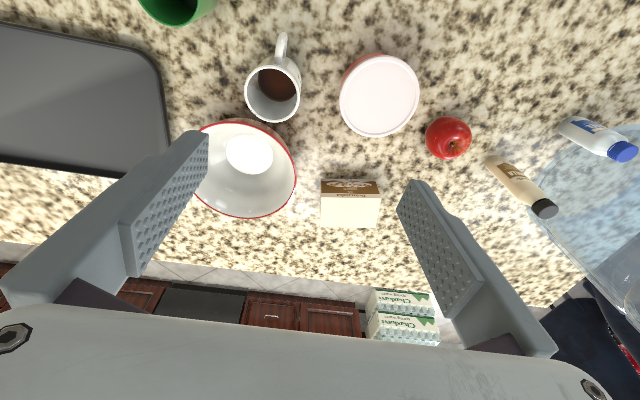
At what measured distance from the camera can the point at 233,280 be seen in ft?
7.413

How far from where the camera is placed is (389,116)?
44.8cm

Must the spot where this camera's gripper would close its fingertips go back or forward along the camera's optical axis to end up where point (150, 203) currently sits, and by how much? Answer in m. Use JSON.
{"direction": "back", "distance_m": 0.063}

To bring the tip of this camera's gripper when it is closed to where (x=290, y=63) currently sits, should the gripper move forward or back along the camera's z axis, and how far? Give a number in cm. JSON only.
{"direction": "forward", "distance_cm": 28.2}

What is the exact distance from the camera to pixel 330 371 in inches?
1.66

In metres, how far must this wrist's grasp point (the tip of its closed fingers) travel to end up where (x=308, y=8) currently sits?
0.388

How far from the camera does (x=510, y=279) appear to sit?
814 mm

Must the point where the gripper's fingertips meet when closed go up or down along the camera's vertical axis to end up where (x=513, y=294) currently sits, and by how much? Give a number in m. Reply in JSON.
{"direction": "down", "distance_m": 0.043}

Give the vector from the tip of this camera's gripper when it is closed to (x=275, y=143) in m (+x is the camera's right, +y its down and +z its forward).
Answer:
(-0.081, -0.096, 0.383)

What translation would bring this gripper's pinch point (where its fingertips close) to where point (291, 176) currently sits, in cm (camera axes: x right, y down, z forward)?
(-4.9, -3.2, 37.5)

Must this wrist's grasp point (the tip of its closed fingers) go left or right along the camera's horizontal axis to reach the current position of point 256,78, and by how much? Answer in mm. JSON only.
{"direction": "left", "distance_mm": 99}

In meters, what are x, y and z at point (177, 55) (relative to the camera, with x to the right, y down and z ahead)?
(-0.235, -0.238, 0.453)

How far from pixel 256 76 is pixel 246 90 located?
68 mm

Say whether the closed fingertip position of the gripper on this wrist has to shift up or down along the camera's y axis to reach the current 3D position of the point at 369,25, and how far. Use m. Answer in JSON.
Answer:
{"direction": "up", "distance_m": 0.260}

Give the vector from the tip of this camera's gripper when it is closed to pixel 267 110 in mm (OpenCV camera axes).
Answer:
(-79, -130, 295)

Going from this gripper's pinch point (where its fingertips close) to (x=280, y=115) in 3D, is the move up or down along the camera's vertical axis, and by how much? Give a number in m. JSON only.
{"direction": "up", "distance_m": 0.119}

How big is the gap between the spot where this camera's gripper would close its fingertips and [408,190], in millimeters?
53

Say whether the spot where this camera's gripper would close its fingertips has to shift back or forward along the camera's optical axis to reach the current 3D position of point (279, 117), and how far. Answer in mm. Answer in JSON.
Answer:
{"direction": "forward", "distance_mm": 278}

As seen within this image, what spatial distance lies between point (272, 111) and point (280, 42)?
10.4 centimetres

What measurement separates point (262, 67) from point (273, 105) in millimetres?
94
